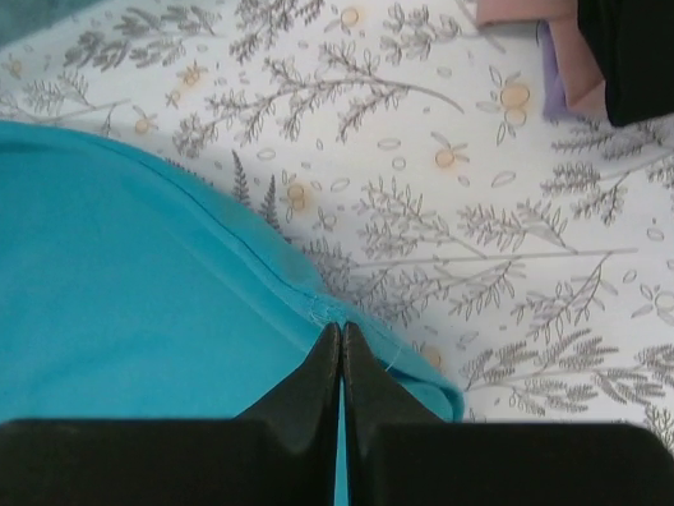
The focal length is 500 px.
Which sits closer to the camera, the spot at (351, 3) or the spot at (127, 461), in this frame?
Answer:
spot at (127, 461)
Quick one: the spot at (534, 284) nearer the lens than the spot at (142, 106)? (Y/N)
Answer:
Y
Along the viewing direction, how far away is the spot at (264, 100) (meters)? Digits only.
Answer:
0.273
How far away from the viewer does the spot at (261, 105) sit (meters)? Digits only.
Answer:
0.274
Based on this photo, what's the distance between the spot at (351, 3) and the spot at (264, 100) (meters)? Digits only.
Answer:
0.067
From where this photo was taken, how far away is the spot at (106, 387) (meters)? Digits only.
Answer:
0.294
